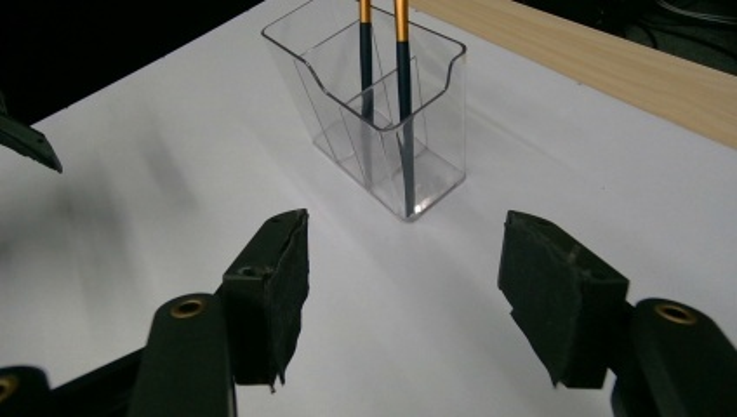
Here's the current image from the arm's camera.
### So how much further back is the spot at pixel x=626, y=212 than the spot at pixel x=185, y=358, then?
roughly 0.175m

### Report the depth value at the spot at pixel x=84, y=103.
roughly 0.443m

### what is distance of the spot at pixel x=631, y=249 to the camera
roughly 0.217m

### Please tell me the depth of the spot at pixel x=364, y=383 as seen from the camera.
roughly 0.206m

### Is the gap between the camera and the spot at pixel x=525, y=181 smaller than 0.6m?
yes

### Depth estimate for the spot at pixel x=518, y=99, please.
roughly 0.307m

